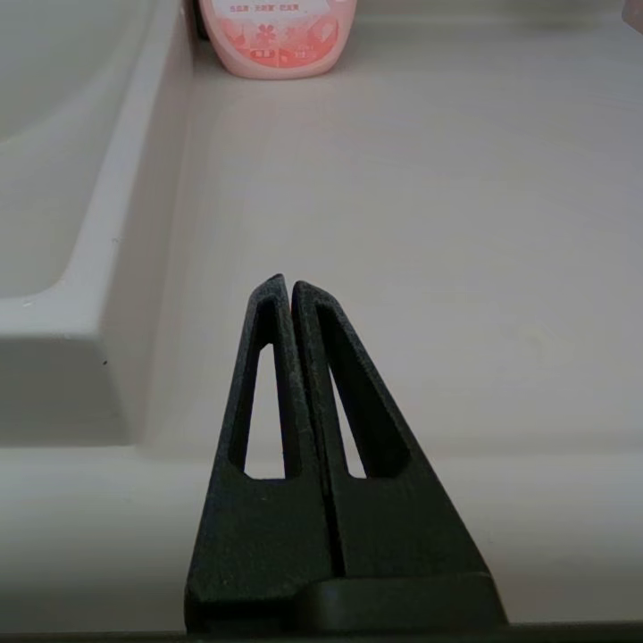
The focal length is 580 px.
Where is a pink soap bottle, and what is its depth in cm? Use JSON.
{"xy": [276, 35], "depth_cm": 38.3}
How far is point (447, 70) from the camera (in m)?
0.406
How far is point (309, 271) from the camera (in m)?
0.268
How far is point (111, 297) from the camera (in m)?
0.182
